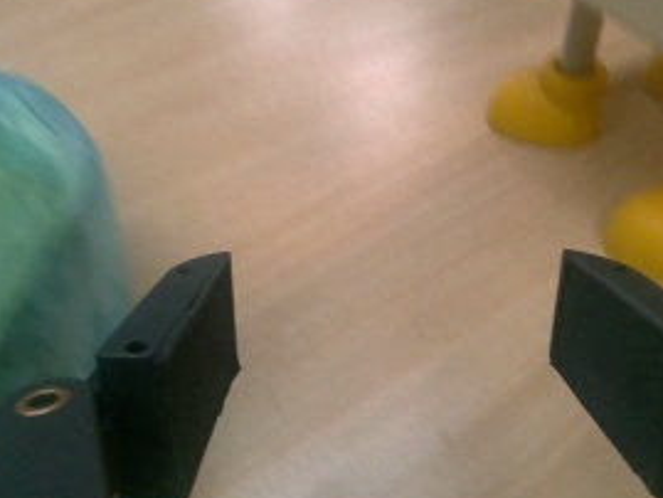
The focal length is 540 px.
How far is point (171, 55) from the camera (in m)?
0.299
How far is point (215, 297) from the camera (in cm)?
9.0
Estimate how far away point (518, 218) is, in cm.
20.5
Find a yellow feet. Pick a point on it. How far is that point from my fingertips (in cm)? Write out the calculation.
Where the fingertips would meet: pixel (386, 294), depth: about 11.4 cm
Yellow feet: pixel (545, 109), depth: about 21.9 cm
Ahead = object depth - fingertip depth = 21.9 - 11.4 = 10.5 cm
Right of the fingertips: about 7.5 cm
Down from the fingertips: about -6.9 cm
Straight-line distance = sqrt(ahead^2 + right^2 + down^2) = sqrt(10.5^2 + 7.5^2 + (-6.9)^2) = 14.6 cm
